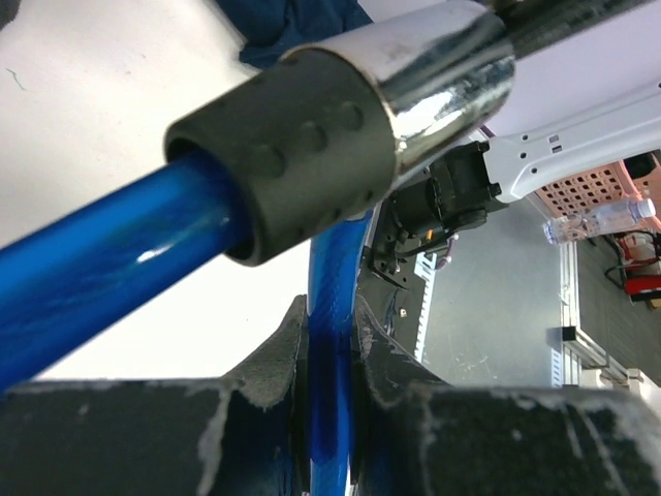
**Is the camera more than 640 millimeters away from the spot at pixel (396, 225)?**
No.

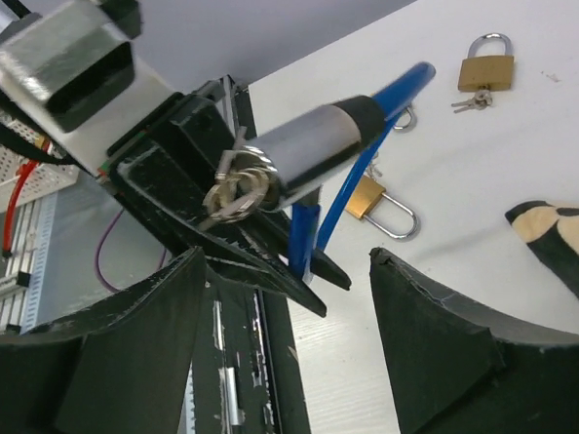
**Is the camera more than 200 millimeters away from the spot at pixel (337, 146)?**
No.

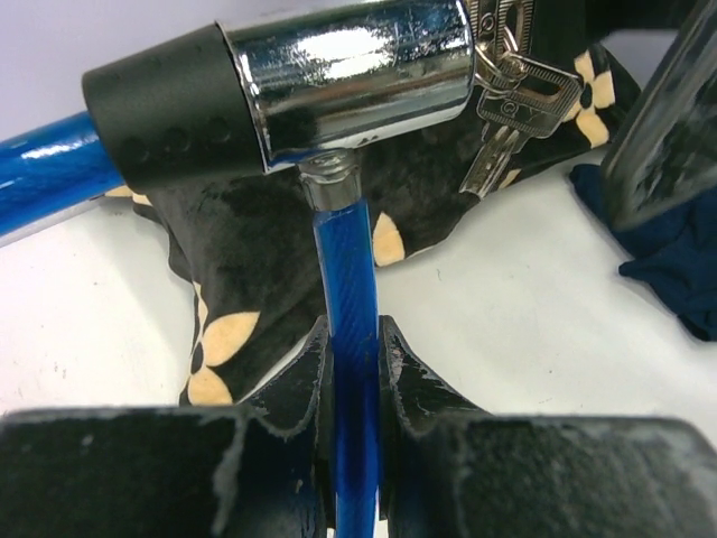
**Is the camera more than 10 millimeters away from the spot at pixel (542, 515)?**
Yes.

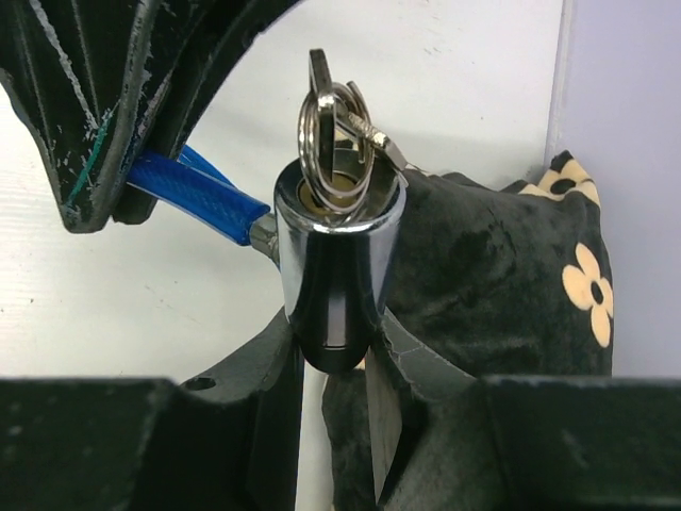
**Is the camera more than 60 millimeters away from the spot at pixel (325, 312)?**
Yes.

